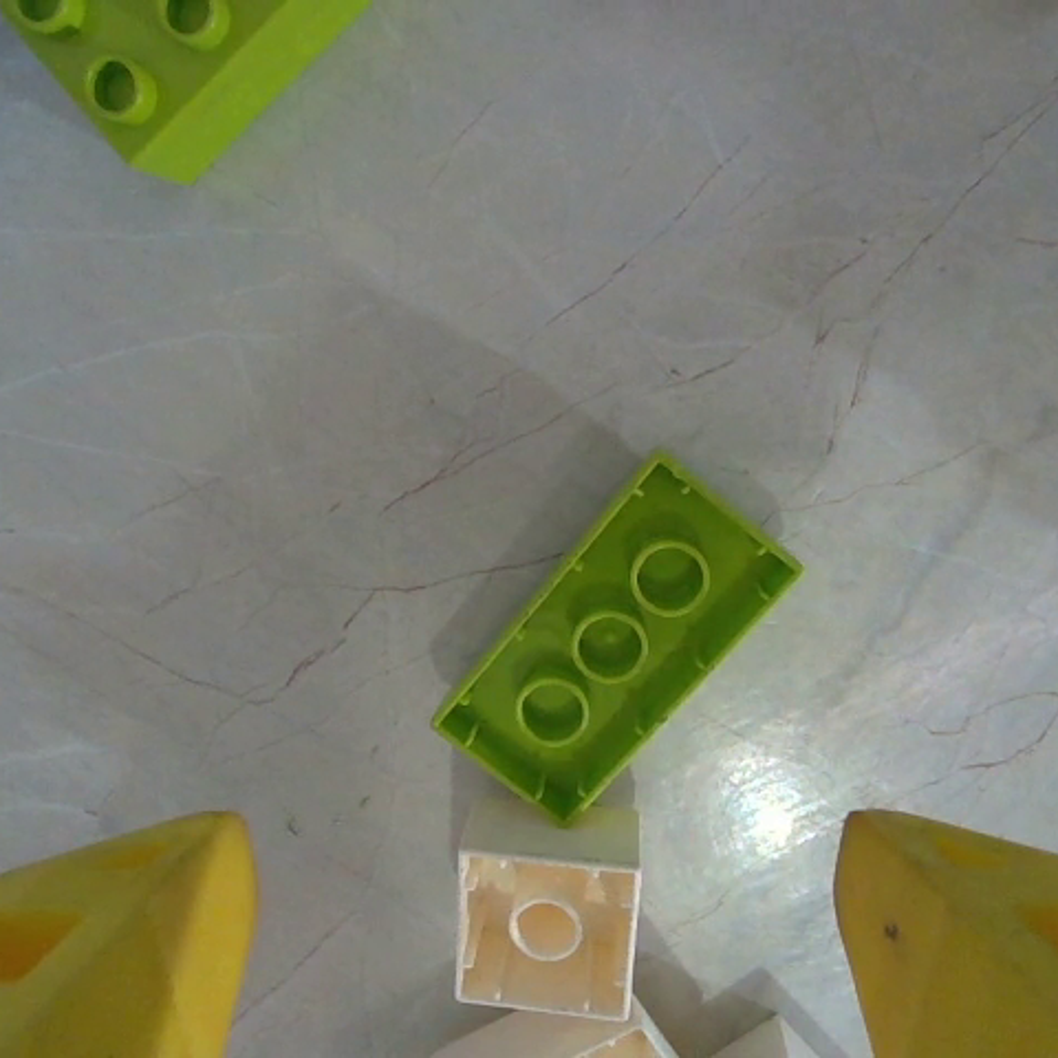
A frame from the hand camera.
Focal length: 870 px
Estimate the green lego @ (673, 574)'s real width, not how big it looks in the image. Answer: ~3.1 centimetres
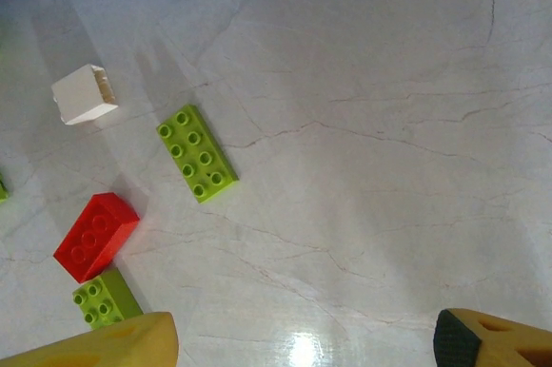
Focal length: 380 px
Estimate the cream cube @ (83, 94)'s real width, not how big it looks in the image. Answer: ~4.0 centimetres
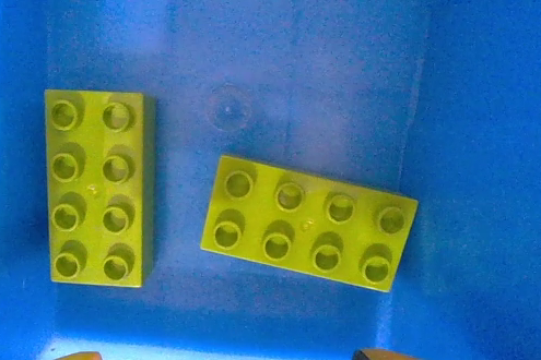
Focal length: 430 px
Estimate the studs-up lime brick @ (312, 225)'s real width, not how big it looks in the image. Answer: ~3.1 centimetres
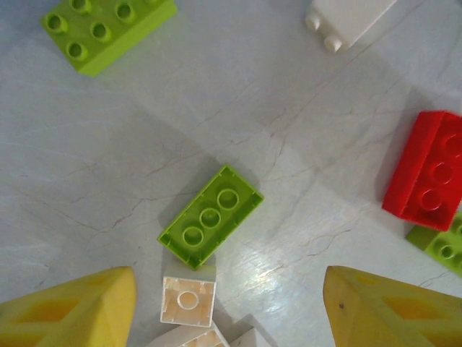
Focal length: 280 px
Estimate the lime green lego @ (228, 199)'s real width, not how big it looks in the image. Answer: ~3.1 centimetres
